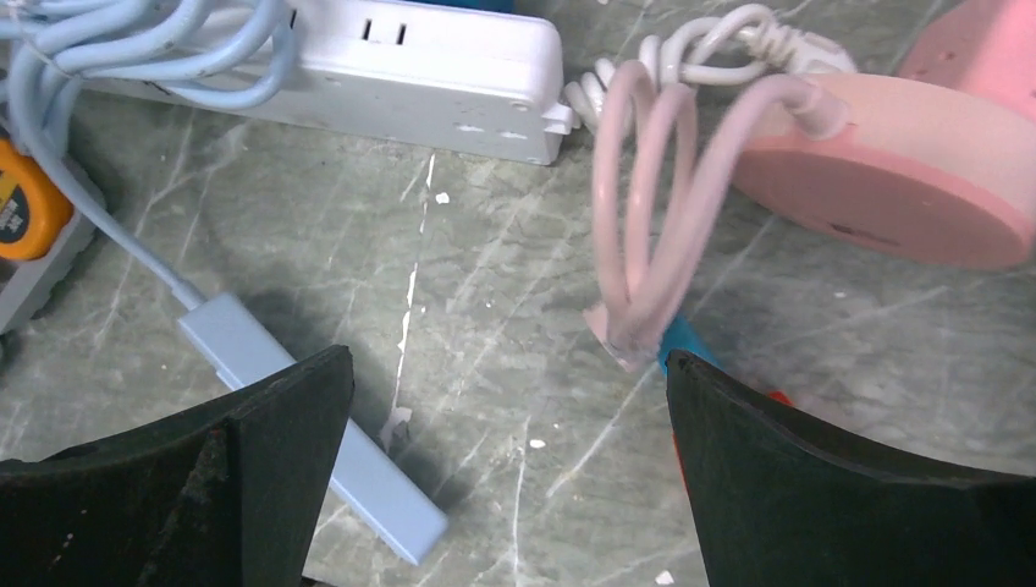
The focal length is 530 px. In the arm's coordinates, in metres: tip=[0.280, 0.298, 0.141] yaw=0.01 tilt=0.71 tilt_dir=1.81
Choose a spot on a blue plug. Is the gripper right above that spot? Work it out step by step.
Blue plug: at (684, 335)
Going straight down, the gripper lands at: (566, 283)
Offset right in the image ≈ 0.059 m
Offset up in the image ≈ -0.020 m
Image right, in the arm's axes = (cos(yaw), sin(yaw)) = (cos(0.01), sin(0.01)) = (1.000, 0.010)
Image up, in the arm's axes = (-sin(yaw), cos(yaw)) = (-0.010, 1.000)
Move = offset right × image right + offset up × image up = 0.059 × (1.000, 0.010) + (-0.020) × (-0.010, 1.000) = (0.059, -0.019) m
Target = tip + move = (0.280, 0.298) + (0.059, -0.019) = (0.339, 0.279) m
Length of the move = √(0.059² + (-0.019)²) = 0.062 m
Lined up (within 0.02 m)? 0.062 ≥ 0.02, so no
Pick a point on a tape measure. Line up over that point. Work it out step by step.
Tape measure: at (37, 210)
Going straight down, the gripper lands at: (566, 283)
Offset right in the image ≈ -0.283 m
Offset up in the image ≈ 0.038 m
Image right, in the arm's axes = (cos(yaw), sin(yaw)) = (cos(0.01), sin(0.01)) = (1.000, 0.010)
Image up, in the arm's axes = (-sin(yaw), cos(yaw)) = (-0.010, 1.000)
Move = offset right × image right + offset up × image up = -0.283 × (1.000, 0.010) + 0.038 × (-0.010, 1.000) = (-0.283, 0.035) m
Target = tip + move = (0.280, 0.298) + (-0.283, 0.035) = (-0.003, 0.333) m
Length of the move = √((-0.283)² + 0.035²) = 0.285 m
Lined up to begin with (within 0.02 m)? 0.285 ≥ 0.02, so no
